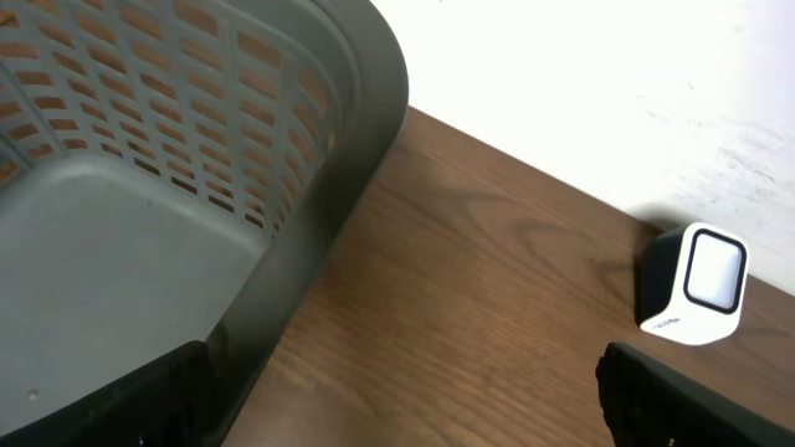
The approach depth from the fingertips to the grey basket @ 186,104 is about 0.192 metres.
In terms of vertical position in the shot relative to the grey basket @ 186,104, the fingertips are further down.
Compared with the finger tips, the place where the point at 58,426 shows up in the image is lower.
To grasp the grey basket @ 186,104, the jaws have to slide left.
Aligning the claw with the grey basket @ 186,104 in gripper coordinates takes 0.136 metres to the left and 0.028 metres up.
